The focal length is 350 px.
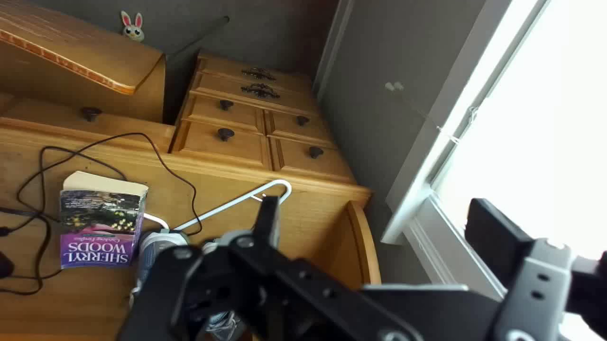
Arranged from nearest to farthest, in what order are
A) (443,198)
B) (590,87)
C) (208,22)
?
(590,87) < (443,198) < (208,22)

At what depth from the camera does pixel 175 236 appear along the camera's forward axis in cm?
59.4

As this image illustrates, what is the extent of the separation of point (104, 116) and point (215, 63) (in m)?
0.53

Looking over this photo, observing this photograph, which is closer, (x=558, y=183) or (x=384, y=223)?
(x=558, y=183)

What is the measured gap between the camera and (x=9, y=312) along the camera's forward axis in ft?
2.10

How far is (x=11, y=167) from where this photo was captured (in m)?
0.51

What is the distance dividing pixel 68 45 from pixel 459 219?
2.288ft

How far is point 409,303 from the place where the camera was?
9.0 centimetres

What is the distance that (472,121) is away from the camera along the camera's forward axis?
0.50 m

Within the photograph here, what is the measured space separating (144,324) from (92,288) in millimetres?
686

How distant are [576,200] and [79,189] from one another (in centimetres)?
65.1

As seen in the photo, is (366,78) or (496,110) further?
(366,78)

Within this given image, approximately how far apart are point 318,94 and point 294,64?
5.50 inches

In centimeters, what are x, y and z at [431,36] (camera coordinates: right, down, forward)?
(23.0, -24.9, 63.8)

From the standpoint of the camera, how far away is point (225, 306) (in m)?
0.12

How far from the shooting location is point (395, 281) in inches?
24.34

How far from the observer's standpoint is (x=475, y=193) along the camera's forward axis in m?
0.54

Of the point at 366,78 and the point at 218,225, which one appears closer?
the point at 218,225

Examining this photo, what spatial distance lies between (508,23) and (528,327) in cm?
46.4

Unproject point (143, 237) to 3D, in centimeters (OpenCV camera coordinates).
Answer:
(-28.1, 11.4, 60.4)

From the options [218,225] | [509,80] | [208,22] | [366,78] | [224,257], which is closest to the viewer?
[224,257]

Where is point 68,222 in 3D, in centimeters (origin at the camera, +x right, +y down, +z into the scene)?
(-36.2, 7.7, 53.1)

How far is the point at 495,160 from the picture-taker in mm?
513
